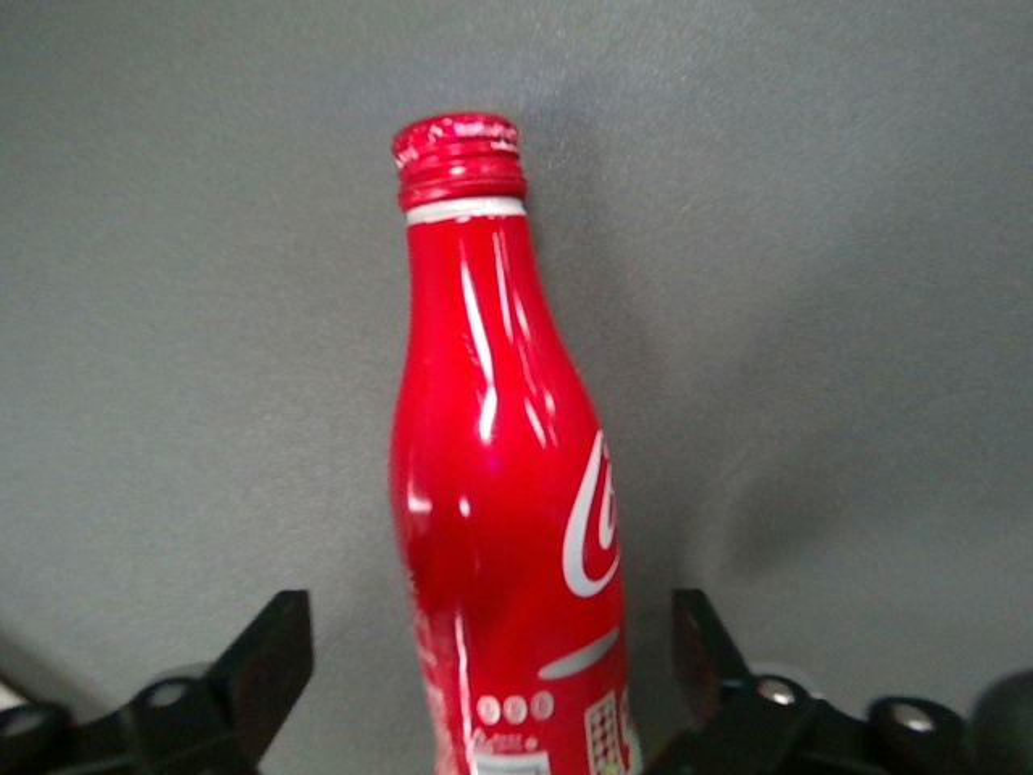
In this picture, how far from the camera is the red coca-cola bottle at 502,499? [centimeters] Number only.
12.3

